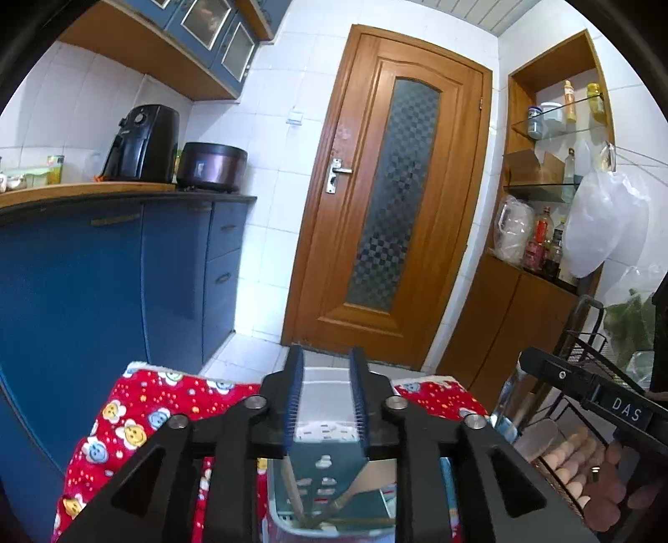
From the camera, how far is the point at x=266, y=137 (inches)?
44.5 inches or so.

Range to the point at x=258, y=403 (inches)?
Close to 2.9 inches.

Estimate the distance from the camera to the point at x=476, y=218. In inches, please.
It's roughly 46.9 inches from the lens.

